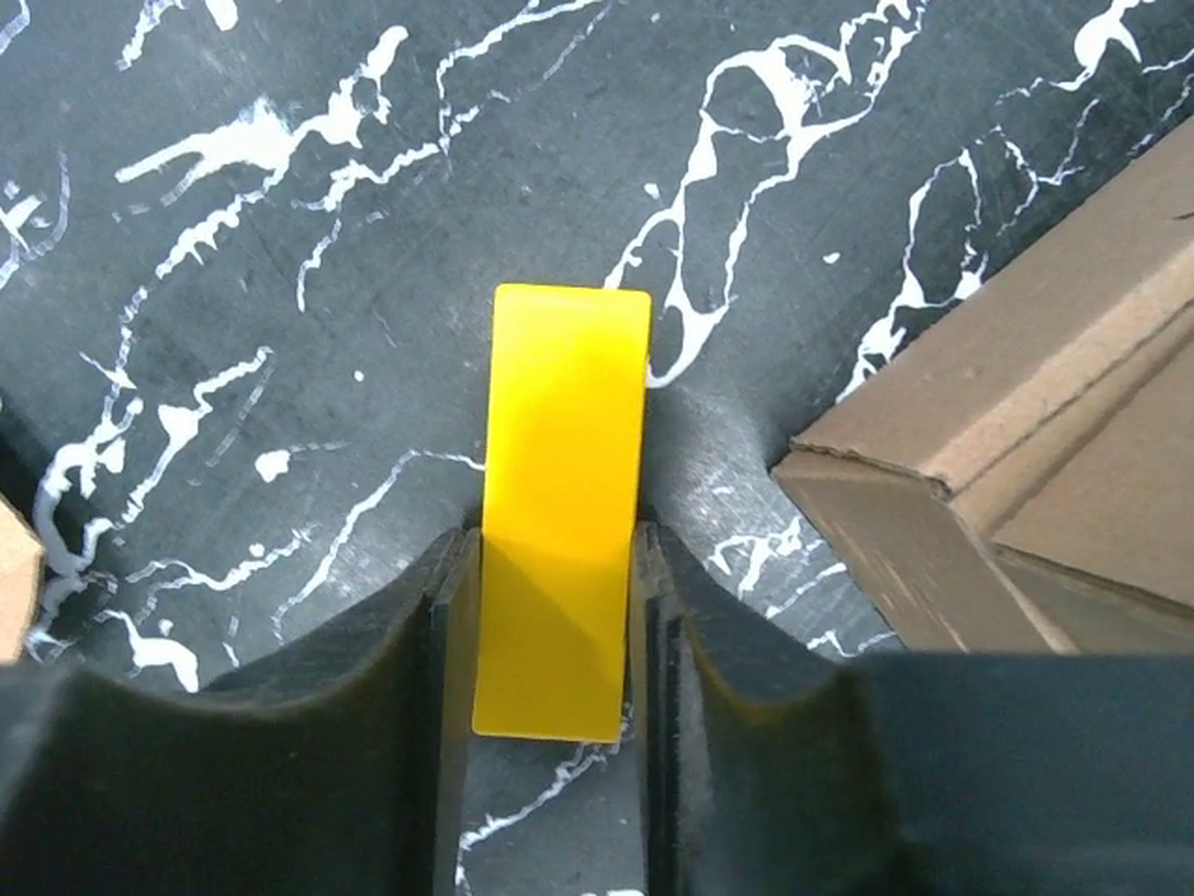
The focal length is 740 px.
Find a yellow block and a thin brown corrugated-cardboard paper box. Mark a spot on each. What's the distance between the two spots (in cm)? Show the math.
Yellow block: at (569, 346), depth ≈ 13.6 cm
Thin brown corrugated-cardboard paper box: at (19, 546), depth ≈ 14.0 cm
Gap across the image ≈ 11.3 cm
Depth gap = 14.0 − 13.6 = 0.4 cm
Distance = √(gap across the image² + depth gap²) = √(11.3² + 0.4²) = 11.3 cm
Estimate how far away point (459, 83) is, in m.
0.15
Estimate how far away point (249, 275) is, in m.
0.15
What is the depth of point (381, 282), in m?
0.15
